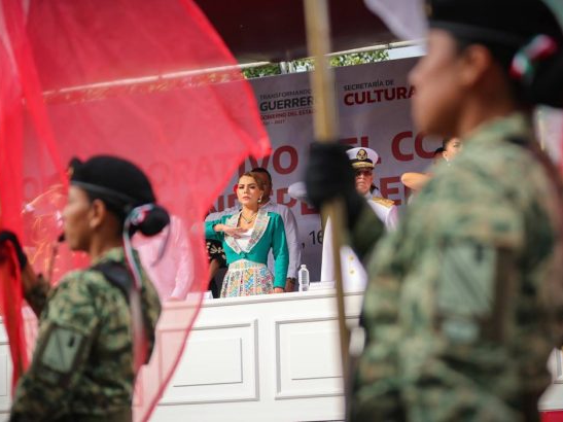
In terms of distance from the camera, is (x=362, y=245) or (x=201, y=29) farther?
(x=201, y=29)

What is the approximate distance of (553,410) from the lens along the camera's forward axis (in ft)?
39.5

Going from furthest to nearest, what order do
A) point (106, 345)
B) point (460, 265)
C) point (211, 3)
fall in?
point (211, 3) > point (106, 345) > point (460, 265)

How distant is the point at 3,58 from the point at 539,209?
4.28 metres

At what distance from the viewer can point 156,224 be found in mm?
6271

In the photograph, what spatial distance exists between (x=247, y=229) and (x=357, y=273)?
149 centimetres

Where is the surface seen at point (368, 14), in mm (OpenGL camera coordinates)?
(783, 1755, -17107)

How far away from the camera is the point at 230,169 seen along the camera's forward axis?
7633mm

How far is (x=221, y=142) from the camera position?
7742 mm

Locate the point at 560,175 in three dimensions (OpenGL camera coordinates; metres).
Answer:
(0.58, 0.07, -3.97)

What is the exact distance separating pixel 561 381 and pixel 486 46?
8.40 meters

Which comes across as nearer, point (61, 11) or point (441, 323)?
point (441, 323)

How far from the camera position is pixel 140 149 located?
764cm

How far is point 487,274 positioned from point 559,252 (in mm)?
285

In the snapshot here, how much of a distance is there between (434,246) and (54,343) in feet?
7.53

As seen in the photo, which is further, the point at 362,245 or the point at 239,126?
the point at 239,126

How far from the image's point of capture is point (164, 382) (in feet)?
23.1

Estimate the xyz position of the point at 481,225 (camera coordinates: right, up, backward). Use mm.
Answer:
(361, -27, -3461)

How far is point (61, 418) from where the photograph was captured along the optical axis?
18.6 ft

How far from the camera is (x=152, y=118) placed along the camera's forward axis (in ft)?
25.6

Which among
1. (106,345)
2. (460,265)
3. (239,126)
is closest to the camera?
(460,265)

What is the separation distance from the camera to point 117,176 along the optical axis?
6335 millimetres

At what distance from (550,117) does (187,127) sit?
1483 mm
